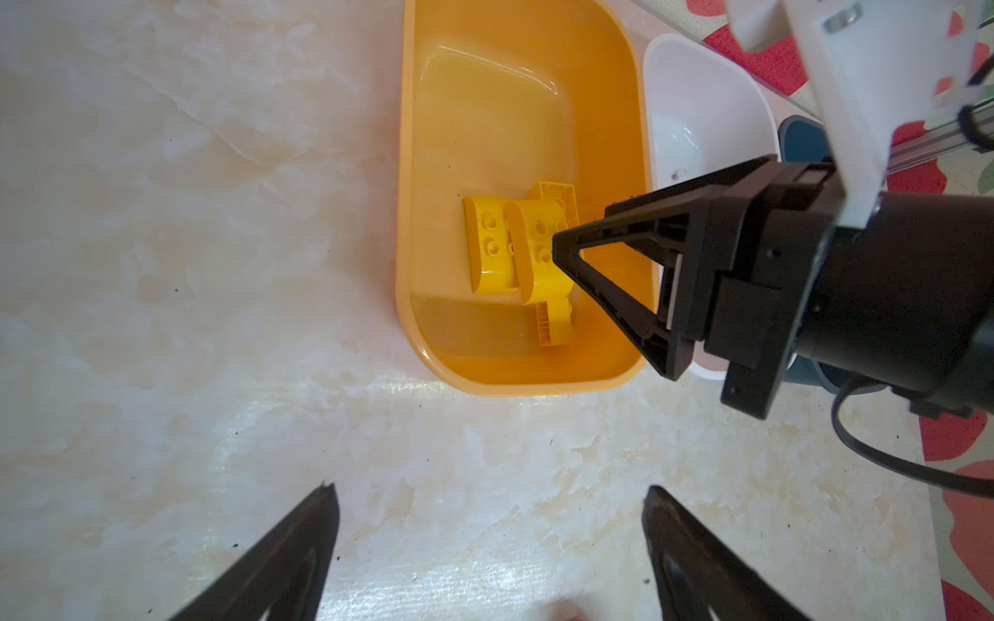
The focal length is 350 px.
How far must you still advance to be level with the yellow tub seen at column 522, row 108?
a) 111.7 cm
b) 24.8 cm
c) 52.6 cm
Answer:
b
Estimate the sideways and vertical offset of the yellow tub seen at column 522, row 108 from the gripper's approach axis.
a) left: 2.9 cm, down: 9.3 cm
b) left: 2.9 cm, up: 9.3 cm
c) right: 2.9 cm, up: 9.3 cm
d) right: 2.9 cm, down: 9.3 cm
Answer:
c
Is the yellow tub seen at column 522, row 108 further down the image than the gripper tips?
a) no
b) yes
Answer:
a
